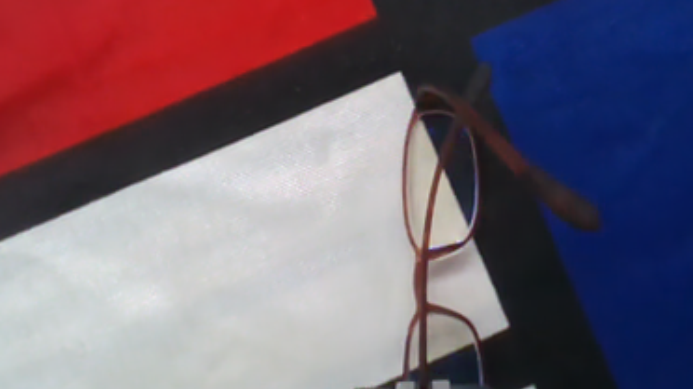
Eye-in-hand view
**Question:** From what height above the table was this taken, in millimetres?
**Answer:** 291

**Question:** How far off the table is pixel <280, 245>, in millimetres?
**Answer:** 0

